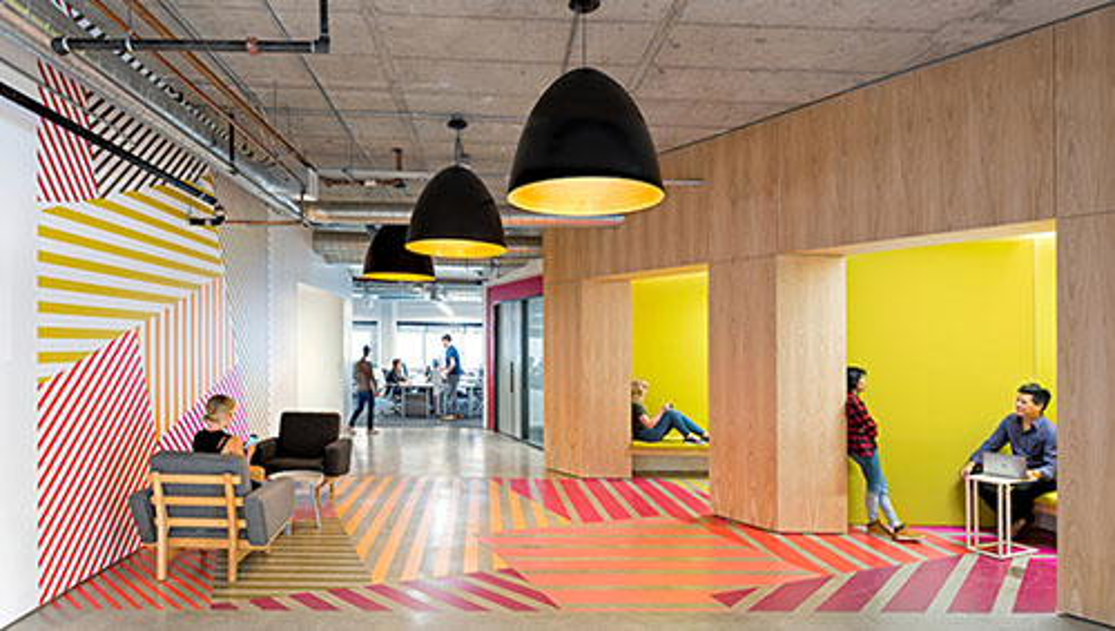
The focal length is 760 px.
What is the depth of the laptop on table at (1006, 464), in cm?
608.0
